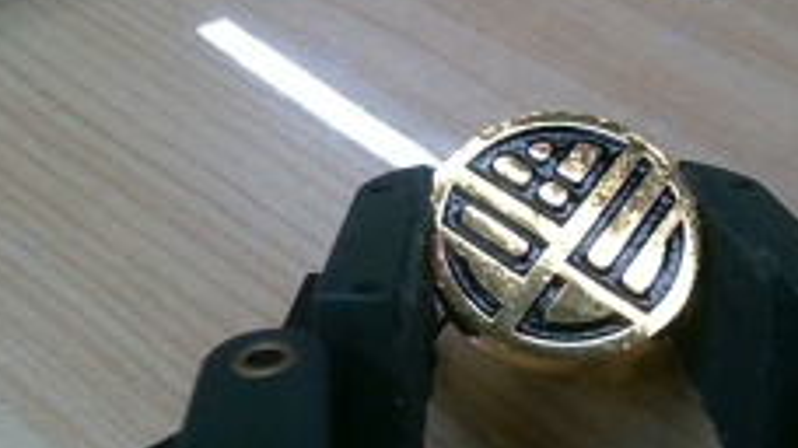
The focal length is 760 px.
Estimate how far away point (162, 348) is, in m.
0.115
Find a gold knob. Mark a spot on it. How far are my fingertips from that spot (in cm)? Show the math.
Where the fingertips would meet: at (548, 230), depth ≈ 11.2 cm
Gold knob: at (565, 253), depth ≈ 8.7 cm
Forward = object depth - fingertip depth = 8.7 - 11.2 = -2.5 cm
Right of the fingertips ≈ 0.0 cm
Down from the fingertips ≈ 0.1 cm
Distance = sqrt(forward^2 + right^2 + down^2) = sqrt((-2.5)^2 + 0.0^2 + 0.1^2) = 2.5 cm
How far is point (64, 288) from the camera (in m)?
0.121
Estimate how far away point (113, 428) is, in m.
0.108
